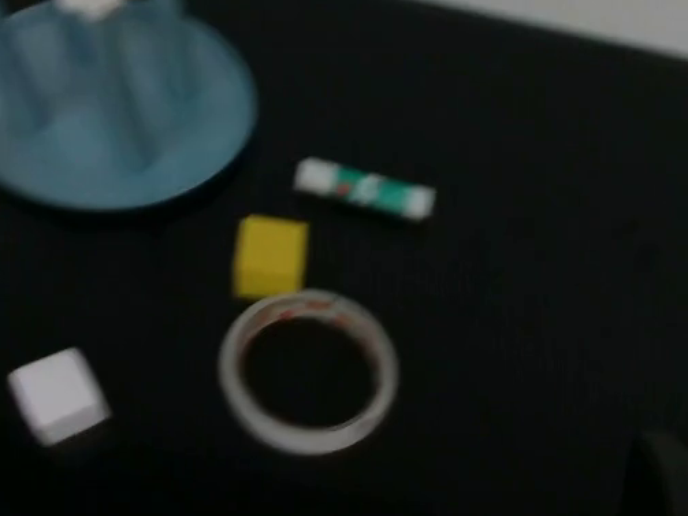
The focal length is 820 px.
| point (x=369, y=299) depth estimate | 49.9 cm. |
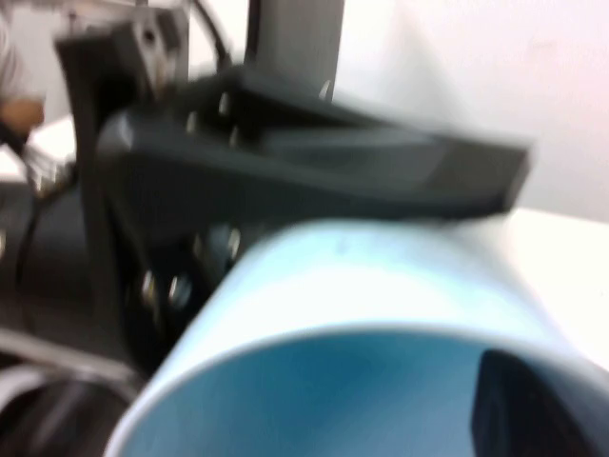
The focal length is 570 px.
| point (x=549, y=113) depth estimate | 117.1 cm. |
